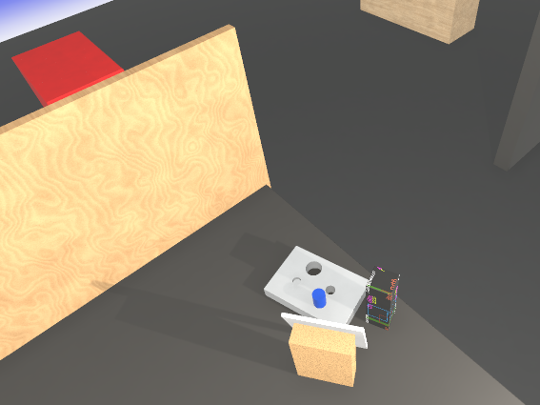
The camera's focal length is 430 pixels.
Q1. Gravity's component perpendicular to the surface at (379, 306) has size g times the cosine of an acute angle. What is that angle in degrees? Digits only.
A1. 90

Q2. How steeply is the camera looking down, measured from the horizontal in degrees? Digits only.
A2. 48

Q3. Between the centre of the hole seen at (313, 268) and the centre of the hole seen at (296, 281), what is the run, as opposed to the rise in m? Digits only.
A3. 0.044

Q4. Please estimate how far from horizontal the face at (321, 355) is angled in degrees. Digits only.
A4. 90

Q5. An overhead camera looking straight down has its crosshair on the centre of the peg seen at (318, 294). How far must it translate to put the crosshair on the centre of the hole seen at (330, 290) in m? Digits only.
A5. 0.033

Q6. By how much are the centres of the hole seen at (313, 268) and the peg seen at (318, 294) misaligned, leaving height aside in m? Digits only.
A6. 0.076

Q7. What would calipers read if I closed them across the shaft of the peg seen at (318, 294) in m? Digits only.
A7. 0.025

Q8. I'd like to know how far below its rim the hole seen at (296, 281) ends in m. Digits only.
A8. 0.007

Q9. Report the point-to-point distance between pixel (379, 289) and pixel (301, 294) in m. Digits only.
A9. 0.185

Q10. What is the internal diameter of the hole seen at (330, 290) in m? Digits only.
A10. 0.019

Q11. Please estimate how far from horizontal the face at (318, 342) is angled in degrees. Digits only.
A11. 1

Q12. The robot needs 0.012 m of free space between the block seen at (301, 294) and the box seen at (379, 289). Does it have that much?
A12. Yes.

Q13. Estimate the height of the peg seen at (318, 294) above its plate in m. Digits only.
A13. 0.031

